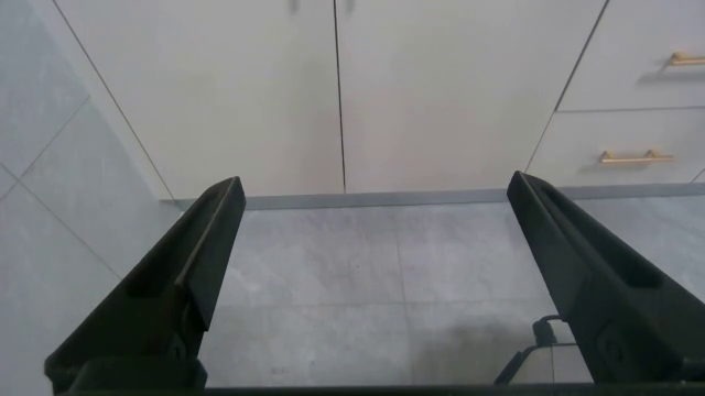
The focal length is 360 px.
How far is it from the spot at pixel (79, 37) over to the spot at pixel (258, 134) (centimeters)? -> About 31.1 centimeters, straight-line.
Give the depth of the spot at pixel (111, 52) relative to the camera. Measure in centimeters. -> Roughly 56.9 centimeters.
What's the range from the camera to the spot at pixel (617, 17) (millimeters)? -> The depth is 557 millimeters.
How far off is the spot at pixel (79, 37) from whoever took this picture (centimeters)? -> About 55.1 centimeters.
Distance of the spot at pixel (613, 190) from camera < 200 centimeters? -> Yes.
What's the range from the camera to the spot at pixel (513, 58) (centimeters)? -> The spot at pixel (513, 58) sits about 60.6 centimeters away.
